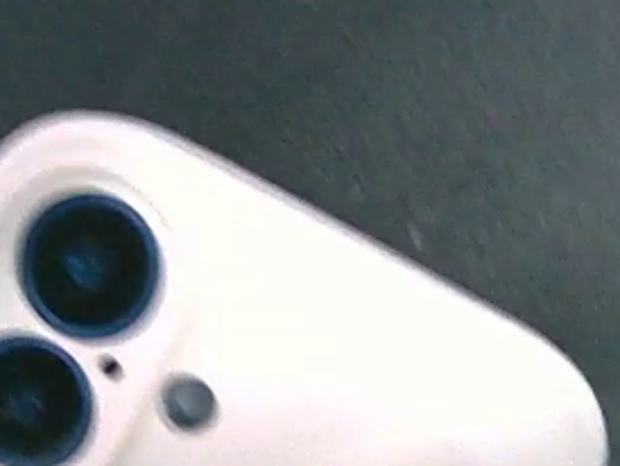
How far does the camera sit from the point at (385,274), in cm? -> 9.1 cm
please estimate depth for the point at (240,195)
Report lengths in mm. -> 92 mm
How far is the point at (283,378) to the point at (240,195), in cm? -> 2.0 cm
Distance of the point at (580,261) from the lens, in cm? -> 10.2 cm
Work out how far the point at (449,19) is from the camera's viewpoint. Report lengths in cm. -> 10.2 cm
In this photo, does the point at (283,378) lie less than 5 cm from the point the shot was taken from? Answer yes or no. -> No
